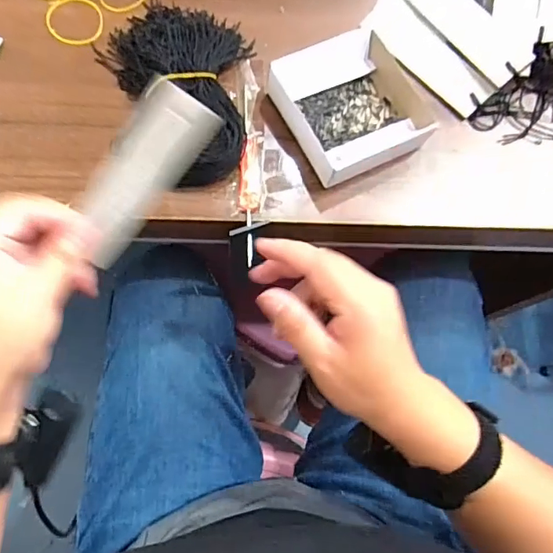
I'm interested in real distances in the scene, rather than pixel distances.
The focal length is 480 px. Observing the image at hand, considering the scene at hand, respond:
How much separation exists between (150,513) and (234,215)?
0.917 feet

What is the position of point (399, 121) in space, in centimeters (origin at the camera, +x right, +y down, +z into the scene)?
(10.0, -12.8, 41.4)

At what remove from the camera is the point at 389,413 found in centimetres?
29.2

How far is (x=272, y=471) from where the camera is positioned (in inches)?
22.80

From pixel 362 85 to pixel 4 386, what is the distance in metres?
0.36

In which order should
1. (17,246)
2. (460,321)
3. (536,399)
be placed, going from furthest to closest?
1. (536,399)
2. (460,321)
3. (17,246)

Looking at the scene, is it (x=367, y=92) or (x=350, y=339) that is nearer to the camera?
(x=350, y=339)

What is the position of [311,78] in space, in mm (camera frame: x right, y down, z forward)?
(27, -161, 401)

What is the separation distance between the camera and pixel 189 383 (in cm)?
46.3

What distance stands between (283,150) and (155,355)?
8.85 inches

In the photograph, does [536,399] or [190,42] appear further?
[536,399]

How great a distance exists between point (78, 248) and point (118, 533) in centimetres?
28.5

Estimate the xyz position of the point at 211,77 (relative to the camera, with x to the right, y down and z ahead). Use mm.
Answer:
(-52, -156, 382)

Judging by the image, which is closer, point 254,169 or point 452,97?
point 254,169

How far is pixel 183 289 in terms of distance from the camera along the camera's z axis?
1.582 ft

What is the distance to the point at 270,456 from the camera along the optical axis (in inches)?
23.63

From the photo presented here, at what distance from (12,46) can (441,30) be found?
362 mm

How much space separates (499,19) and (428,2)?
0.193 ft

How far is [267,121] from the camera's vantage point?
0.40 m

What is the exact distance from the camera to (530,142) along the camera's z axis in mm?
425

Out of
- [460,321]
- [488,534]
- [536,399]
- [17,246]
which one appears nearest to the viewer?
[17,246]

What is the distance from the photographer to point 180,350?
1.524 ft

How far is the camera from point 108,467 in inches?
17.12
